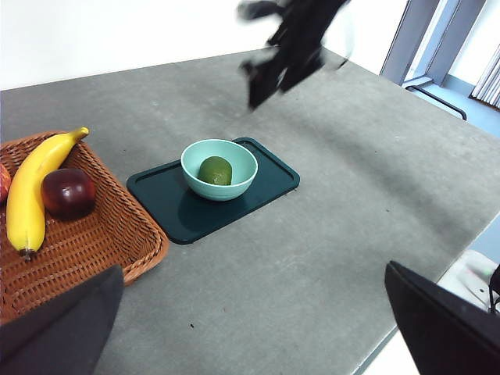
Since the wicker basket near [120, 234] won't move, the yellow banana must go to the right in the image to meet it.
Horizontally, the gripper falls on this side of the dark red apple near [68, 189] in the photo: right
